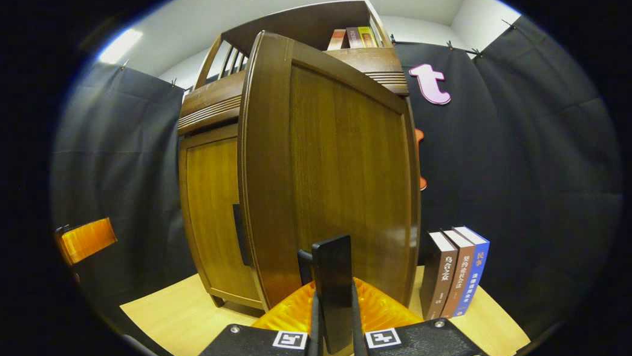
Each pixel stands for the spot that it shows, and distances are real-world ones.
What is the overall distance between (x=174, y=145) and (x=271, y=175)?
126.0cm

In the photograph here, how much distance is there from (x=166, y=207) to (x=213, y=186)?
87.2cm

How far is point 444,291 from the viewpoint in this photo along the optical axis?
298 millimetres

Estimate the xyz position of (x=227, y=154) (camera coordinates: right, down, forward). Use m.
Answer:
(-0.202, -0.063, 0.409)

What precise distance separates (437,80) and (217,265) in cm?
126.8

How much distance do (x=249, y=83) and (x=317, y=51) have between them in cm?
11.0

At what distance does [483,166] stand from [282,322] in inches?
39.87

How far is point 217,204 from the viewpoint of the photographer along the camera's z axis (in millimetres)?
412

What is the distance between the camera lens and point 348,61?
12.93 inches

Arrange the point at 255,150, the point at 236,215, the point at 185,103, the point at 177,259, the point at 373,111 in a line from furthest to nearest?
the point at 177,259, the point at 185,103, the point at 236,215, the point at 373,111, the point at 255,150

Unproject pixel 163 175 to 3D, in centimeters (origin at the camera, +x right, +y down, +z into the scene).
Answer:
(-94.4, -3.9, 92.0)

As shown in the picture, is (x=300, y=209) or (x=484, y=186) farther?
(x=484, y=186)

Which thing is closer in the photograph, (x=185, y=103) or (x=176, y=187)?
(x=185, y=103)

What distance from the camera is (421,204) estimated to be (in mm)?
760

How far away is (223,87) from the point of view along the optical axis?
16.03 inches

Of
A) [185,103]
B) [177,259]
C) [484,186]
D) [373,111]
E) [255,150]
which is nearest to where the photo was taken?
[255,150]

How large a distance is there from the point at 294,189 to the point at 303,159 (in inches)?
1.21

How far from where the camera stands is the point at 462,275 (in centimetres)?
28.6

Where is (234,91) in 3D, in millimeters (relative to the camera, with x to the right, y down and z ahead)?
(-200, -240, 396)

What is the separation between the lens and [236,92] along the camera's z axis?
0.394 m

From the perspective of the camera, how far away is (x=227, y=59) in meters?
0.617

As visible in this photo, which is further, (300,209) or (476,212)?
(476,212)

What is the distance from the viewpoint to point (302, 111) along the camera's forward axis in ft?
0.548
